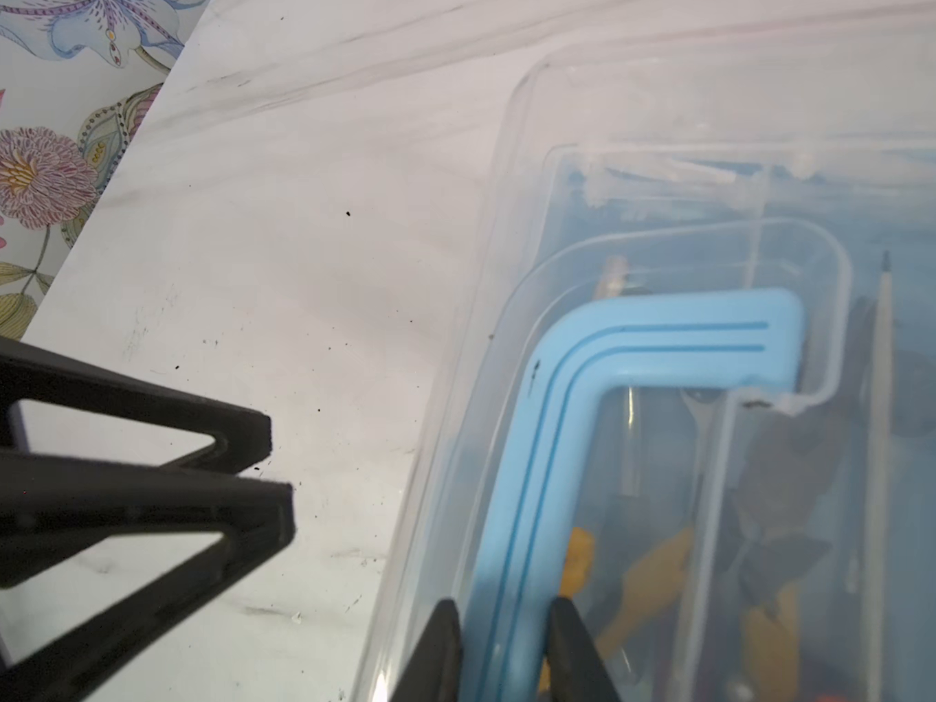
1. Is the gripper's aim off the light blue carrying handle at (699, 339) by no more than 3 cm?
no
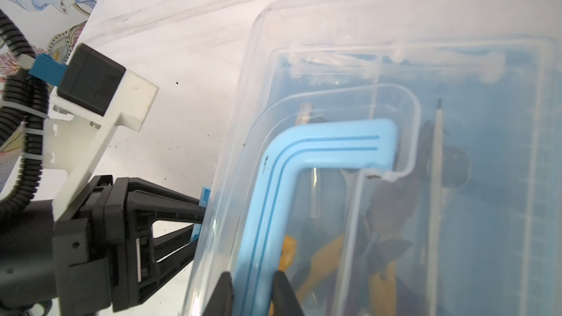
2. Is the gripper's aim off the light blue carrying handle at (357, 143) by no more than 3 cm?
no
